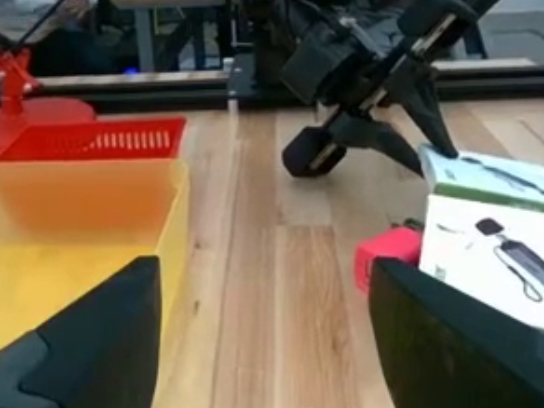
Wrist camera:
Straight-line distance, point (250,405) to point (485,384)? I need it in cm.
25.8

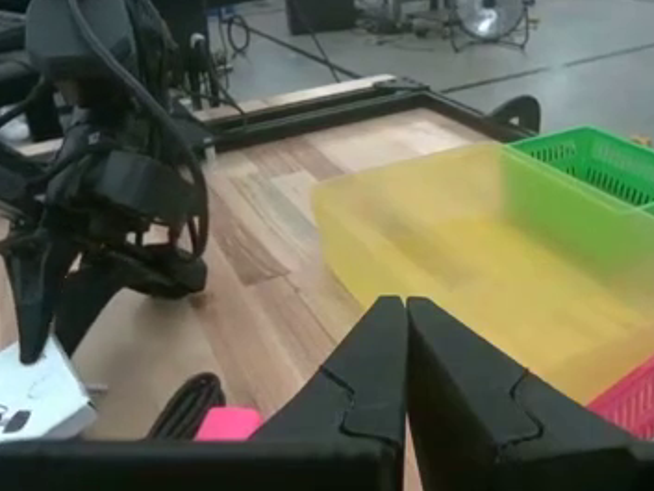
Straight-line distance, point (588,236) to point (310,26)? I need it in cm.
420.3

